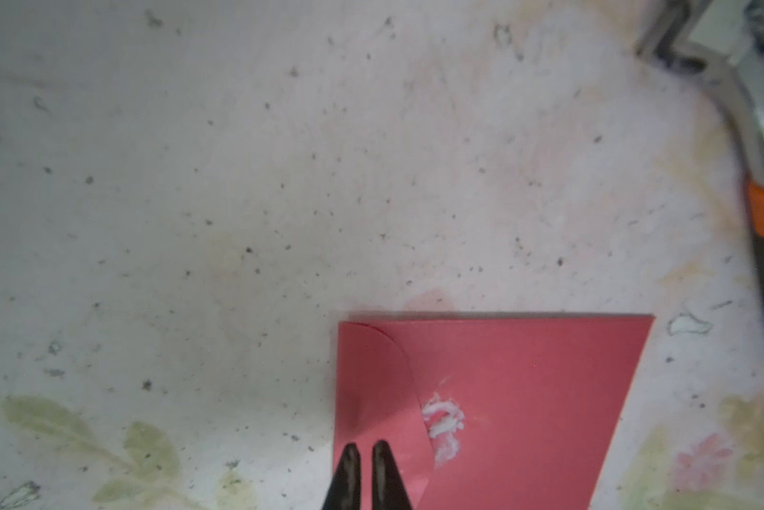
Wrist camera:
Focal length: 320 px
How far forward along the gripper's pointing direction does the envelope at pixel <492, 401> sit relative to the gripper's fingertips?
21 millimeters
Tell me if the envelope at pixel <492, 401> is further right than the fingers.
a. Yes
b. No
a
